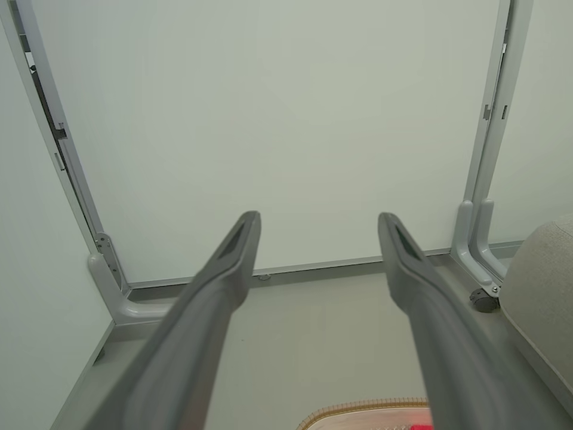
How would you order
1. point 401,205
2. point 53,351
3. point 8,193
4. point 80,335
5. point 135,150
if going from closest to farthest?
point 8,193
point 53,351
point 80,335
point 135,150
point 401,205

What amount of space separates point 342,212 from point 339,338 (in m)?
0.312

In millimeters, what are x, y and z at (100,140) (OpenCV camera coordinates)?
(-398, -160, 644)

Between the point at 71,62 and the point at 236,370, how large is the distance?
0.713 m

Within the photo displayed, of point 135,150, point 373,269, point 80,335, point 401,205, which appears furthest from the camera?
point 373,269

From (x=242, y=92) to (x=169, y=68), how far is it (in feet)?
0.488

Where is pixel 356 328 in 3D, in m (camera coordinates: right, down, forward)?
(0.175, 0.280, 0.716)

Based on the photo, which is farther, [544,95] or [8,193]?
[544,95]

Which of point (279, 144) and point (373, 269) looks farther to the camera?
point (373, 269)

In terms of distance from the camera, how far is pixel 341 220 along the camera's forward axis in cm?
78.1

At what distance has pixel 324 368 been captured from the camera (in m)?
0.633

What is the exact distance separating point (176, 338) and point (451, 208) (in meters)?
0.878

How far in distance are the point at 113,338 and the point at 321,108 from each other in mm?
754

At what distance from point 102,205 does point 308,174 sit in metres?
0.491

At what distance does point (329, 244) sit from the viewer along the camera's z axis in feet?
2.663

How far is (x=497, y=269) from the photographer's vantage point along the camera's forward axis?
0.769 metres

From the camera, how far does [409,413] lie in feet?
1.362

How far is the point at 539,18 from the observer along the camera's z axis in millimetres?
582

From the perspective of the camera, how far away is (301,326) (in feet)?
2.427

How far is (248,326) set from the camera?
29.66 inches

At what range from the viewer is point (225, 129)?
2.143 feet

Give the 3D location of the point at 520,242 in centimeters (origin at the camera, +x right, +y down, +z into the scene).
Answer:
(75.3, 9.1, 86.9)

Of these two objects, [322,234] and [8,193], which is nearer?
[8,193]
